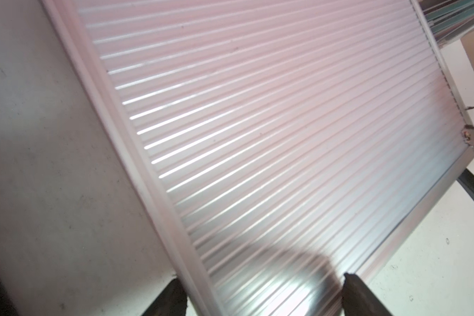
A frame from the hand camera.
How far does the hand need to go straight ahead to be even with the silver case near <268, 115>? 2.7 cm
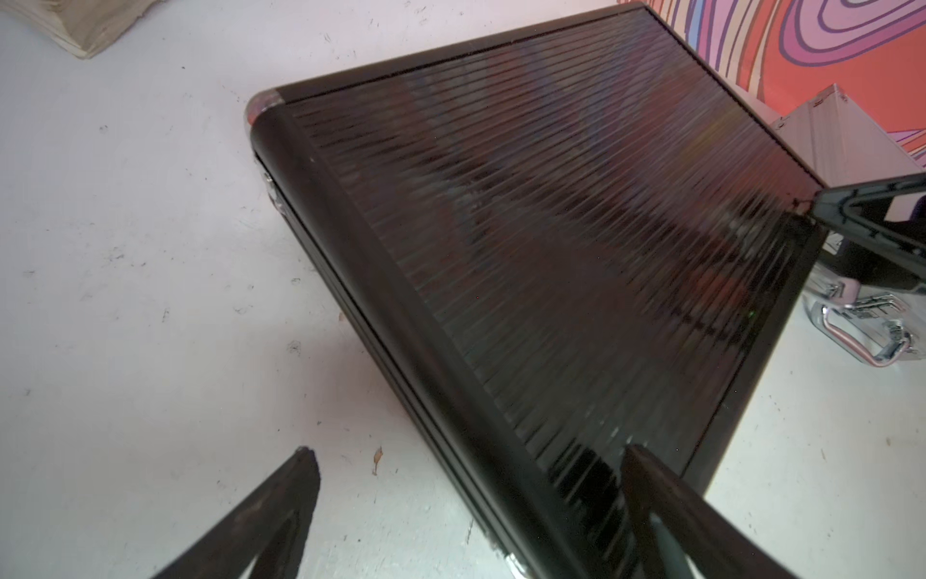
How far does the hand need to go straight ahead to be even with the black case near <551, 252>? 5.8 cm
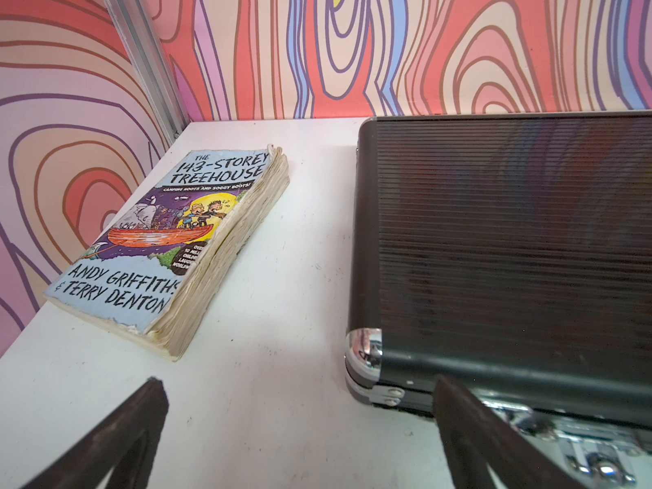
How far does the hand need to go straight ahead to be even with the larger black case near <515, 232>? 7.0 cm
